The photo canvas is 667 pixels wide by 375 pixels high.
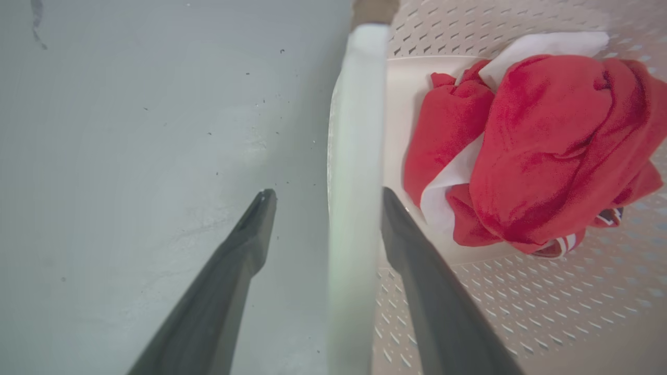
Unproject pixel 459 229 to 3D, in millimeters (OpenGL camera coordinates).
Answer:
(123, -49, -245)

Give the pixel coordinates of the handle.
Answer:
(354, 156)

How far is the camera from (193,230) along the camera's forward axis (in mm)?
243

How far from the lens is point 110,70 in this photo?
0.709 feet

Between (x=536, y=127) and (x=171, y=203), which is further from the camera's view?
(x=171, y=203)

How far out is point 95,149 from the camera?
0.23 metres

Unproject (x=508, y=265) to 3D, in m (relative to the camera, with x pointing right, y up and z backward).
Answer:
(0.184, -0.090, -0.260)

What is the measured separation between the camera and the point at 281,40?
0.743ft

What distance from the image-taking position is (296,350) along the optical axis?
27.9 cm

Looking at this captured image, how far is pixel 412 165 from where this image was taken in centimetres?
23.6

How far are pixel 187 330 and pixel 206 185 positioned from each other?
0.691ft

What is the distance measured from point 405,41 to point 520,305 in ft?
0.78

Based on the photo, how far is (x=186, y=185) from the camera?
0.24 meters

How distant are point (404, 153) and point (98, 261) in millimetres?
308

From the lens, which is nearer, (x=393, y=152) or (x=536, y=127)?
(x=536, y=127)

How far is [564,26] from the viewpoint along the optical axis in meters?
0.16

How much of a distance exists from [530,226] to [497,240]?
4.7 centimetres
